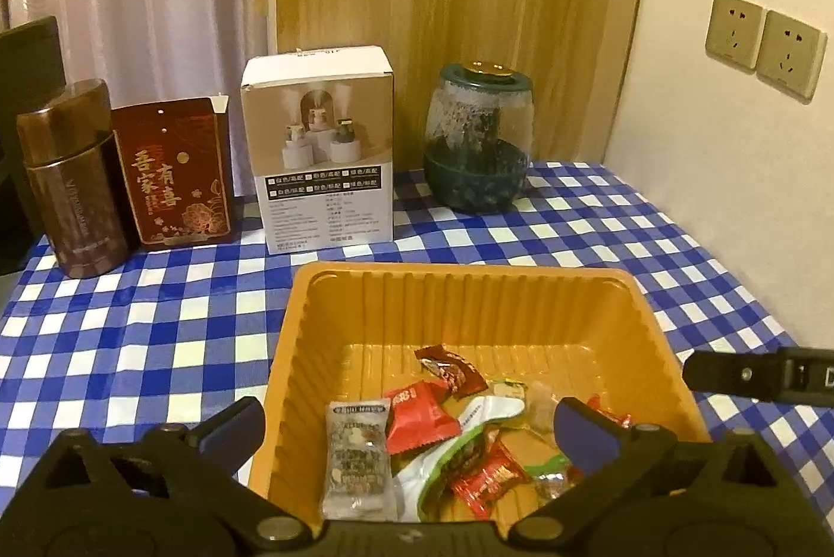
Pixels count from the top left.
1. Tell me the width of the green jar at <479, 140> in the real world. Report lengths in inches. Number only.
4.9
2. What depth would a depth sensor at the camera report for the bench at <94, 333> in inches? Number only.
13.5
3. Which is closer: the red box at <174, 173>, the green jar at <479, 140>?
red box
